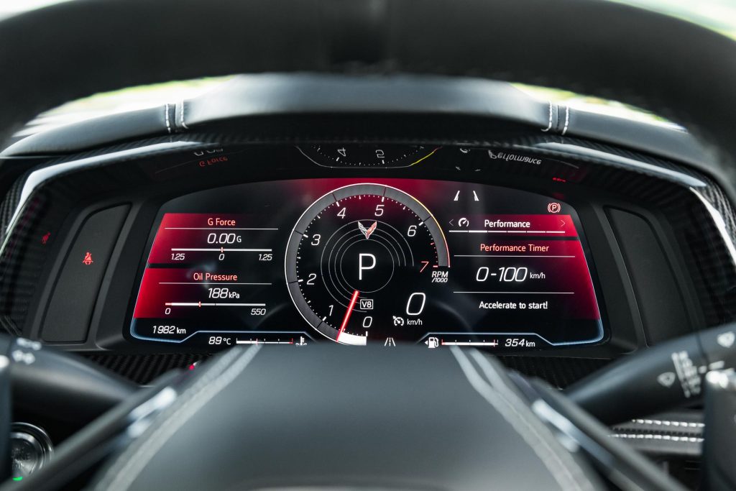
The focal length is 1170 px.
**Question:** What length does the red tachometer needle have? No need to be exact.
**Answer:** 3 centimeters.

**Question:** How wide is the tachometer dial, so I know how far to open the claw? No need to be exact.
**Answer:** 10 centimeters.

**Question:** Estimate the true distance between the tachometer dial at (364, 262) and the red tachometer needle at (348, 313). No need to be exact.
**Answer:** 3 centimeters.

